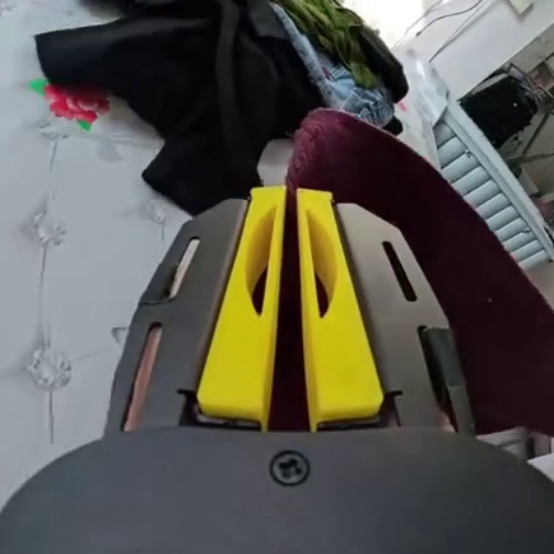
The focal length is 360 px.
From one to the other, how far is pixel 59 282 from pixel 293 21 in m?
0.587

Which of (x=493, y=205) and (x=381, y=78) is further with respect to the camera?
(x=493, y=205)

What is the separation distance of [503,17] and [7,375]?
2.222m

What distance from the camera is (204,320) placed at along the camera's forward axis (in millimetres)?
81

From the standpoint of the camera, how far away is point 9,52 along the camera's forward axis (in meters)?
0.338

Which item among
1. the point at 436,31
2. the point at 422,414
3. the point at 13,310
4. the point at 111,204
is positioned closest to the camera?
the point at 422,414

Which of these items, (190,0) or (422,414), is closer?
(422,414)

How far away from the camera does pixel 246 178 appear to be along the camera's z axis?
435 mm

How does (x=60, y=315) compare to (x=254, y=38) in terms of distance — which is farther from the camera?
(x=254, y=38)

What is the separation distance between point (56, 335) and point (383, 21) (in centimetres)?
205.2

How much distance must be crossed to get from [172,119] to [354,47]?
0.456 m

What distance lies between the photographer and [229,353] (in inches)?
2.99

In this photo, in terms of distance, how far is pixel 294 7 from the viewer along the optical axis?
0.537 meters

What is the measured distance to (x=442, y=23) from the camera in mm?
1440

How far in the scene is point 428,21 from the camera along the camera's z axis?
1.461m

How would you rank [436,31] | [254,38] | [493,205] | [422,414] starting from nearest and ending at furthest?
1. [422,414]
2. [254,38]
3. [436,31]
4. [493,205]

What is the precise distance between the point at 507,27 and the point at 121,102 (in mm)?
1970

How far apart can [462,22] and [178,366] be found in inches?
83.14

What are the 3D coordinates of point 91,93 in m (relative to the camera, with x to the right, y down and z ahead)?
(-0.254, -0.229, 0.399)

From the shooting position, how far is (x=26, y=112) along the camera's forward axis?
13.23 inches

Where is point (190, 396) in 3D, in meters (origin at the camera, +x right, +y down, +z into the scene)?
(-0.017, 0.025, 0.071)

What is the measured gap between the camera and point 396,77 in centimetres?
73.2

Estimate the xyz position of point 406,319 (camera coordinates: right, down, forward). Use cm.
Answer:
(3.0, 1.1, 8.1)
